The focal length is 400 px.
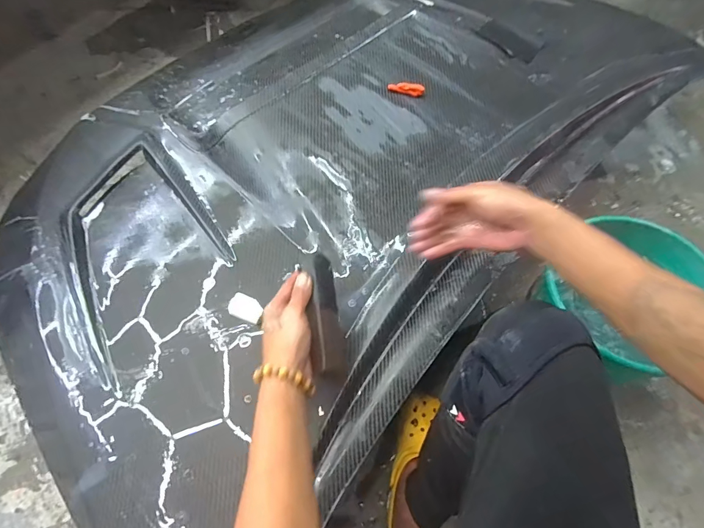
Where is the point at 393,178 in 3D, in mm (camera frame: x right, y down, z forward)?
(70, -144, 678)

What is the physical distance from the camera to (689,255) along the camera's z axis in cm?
66.7

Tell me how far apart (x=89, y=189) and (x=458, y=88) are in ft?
2.306

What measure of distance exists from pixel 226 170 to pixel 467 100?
0.466m

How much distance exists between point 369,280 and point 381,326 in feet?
0.229

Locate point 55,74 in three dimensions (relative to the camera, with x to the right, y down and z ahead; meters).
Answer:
(-0.988, -0.632, 1.350)

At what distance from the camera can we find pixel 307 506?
343 millimetres

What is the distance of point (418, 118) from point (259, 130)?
0.285 metres

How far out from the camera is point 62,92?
51.97 inches

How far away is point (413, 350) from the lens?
55.7 cm

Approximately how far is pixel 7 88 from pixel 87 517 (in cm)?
148.1

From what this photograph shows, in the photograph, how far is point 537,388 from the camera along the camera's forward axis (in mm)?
395

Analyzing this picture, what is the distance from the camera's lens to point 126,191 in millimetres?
716

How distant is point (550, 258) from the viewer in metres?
0.421

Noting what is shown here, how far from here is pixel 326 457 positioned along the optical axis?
19.41 inches

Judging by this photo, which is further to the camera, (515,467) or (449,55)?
(449,55)

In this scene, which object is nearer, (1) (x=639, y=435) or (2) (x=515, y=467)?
(2) (x=515, y=467)

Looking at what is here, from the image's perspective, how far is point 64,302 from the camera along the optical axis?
599 mm

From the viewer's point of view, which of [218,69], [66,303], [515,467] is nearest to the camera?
[515,467]

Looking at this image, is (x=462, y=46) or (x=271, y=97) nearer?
(x=271, y=97)

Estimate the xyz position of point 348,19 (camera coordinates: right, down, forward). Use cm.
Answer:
(-1.0, -59.1, 97.7)

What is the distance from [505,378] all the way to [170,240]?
52.3 cm

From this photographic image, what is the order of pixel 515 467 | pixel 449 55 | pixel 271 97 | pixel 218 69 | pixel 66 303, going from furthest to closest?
pixel 218 69 → pixel 449 55 → pixel 271 97 → pixel 66 303 → pixel 515 467
